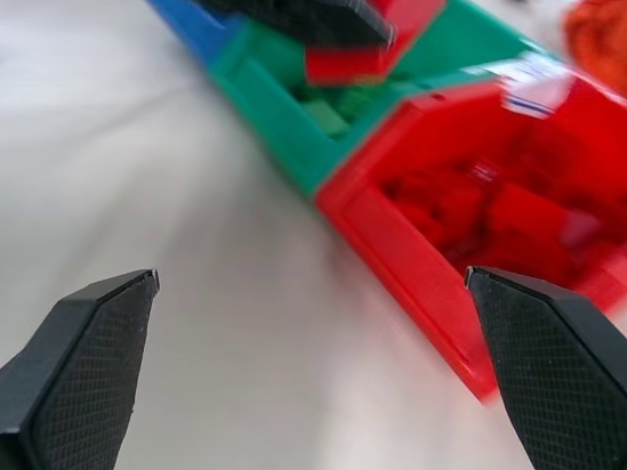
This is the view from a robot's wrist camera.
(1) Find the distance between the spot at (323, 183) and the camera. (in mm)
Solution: 217 millimetres
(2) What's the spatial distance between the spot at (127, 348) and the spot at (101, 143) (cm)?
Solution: 20.7 centimetres
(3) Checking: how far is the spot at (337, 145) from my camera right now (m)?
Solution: 0.217 metres
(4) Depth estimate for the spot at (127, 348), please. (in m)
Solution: 0.081 metres
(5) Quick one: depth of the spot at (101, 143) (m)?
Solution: 0.254 metres
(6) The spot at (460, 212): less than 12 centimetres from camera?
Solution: no
